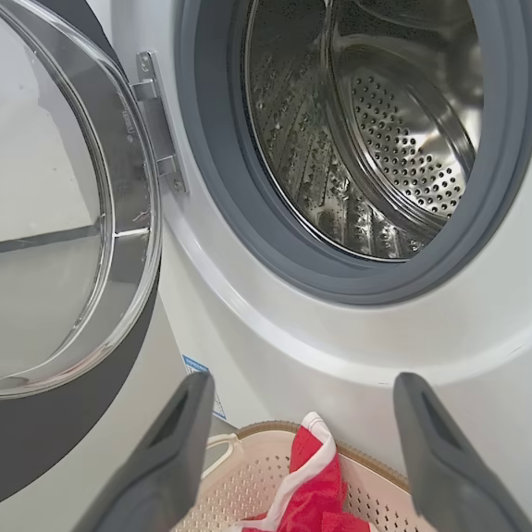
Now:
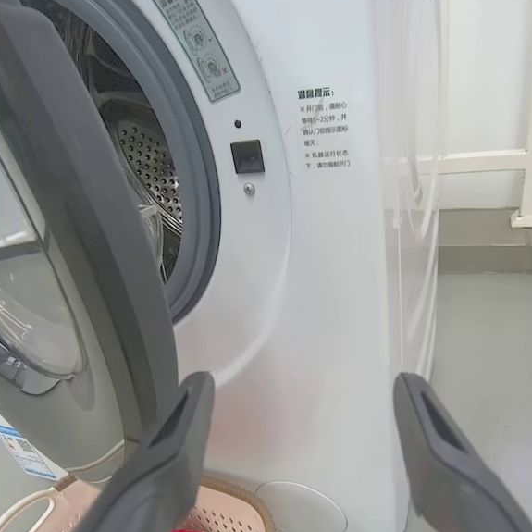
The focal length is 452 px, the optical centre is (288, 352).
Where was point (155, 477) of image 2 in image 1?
on the gripper
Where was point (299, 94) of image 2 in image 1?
out of view
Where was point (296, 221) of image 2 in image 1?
out of view
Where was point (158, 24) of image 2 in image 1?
out of view
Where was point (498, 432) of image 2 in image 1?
out of view
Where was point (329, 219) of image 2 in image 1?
out of view
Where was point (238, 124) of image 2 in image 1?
out of view
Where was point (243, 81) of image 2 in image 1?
out of view
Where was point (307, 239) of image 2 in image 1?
out of view
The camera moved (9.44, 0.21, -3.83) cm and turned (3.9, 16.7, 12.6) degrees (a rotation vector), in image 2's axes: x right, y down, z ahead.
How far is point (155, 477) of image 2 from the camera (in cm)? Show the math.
Match in image 1: it moves with the camera, so can't triangulate
Depth ≈ 8.3 cm
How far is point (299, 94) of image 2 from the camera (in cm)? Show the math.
Match in image 1: out of view, so can't triangulate
Depth ≈ 28.2 cm
